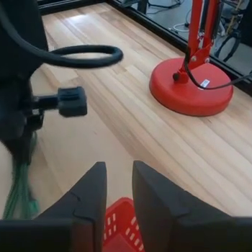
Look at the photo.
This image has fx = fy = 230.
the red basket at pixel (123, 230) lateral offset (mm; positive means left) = -16
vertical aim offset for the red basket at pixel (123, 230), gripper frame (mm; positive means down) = +133
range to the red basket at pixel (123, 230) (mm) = 251
